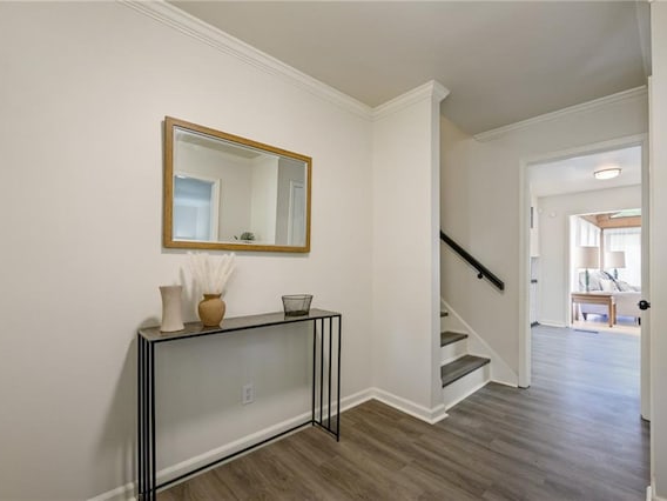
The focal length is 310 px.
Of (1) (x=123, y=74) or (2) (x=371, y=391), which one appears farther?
(2) (x=371, y=391)

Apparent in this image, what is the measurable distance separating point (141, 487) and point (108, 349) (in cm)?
67

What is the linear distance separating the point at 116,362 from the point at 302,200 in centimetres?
137

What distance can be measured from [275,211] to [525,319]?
2475 mm

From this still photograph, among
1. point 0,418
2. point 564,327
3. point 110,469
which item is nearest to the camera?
point 0,418

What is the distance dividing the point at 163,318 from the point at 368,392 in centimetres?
178

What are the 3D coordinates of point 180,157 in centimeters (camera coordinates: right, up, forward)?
(-80, 49, 164)

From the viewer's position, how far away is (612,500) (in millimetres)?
1436

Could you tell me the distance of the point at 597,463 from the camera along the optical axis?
5.60 ft

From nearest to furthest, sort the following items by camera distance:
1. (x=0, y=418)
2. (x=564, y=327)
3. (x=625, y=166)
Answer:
(x=0, y=418)
(x=625, y=166)
(x=564, y=327)

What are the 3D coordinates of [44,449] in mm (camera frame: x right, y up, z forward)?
(-1184, -815, 1303)

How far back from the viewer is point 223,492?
154 centimetres

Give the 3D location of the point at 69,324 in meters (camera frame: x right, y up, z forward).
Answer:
(-1.13, -0.31, 1.36)

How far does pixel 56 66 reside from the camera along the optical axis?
1357 millimetres

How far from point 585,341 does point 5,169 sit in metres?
6.18

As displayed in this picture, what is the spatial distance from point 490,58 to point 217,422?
2.79 metres

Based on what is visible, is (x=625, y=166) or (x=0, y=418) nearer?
(x=0, y=418)

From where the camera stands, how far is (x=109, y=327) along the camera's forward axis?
1.45m

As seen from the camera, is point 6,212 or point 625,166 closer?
point 6,212

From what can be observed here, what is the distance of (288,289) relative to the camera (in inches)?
82.9

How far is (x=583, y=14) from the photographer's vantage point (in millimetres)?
1616

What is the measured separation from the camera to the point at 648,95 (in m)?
2.18

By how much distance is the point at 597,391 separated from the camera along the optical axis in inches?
106
